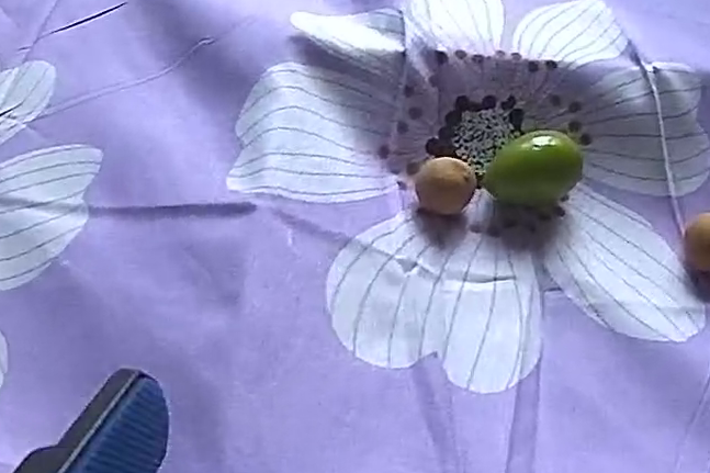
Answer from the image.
* **the green fruit width:** 0.044 m.
